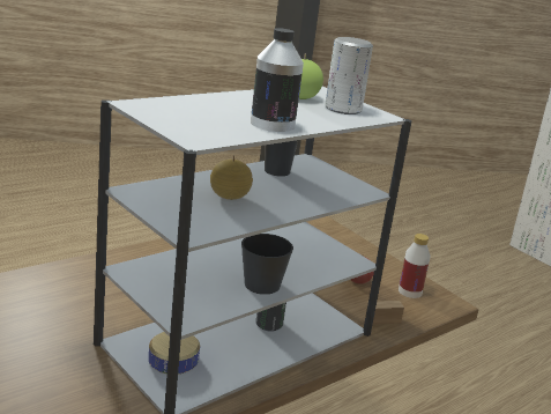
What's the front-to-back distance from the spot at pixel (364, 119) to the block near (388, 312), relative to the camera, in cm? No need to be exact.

approximately 24 cm

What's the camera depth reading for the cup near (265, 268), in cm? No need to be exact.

approximately 114 cm

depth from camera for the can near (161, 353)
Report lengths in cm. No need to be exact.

approximately 118 cm

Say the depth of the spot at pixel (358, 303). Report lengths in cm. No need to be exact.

approximately 146 cm

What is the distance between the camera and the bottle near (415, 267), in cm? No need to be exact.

approximately 148 cm

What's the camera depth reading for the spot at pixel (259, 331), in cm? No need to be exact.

approximately 132 cm

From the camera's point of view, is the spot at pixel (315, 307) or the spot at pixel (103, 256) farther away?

the spot at pixel (315, 307)

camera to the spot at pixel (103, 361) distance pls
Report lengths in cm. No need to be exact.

approximately 121 cm

